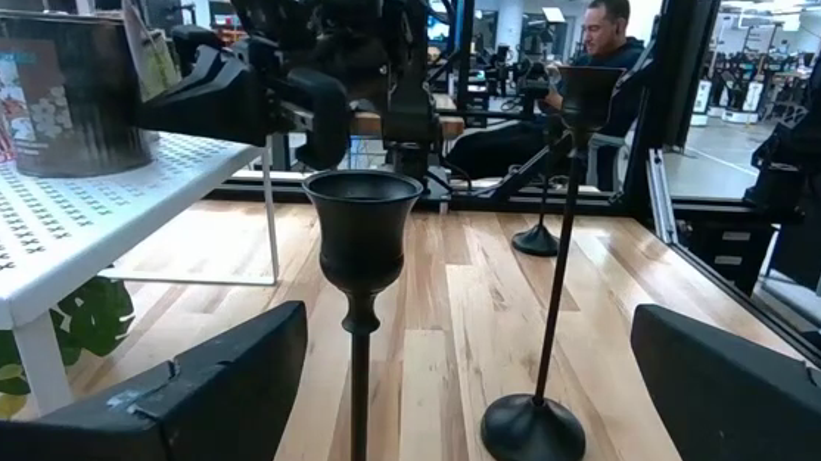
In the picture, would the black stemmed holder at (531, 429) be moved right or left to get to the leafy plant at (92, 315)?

left

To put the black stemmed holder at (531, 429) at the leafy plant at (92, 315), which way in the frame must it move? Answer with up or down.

up

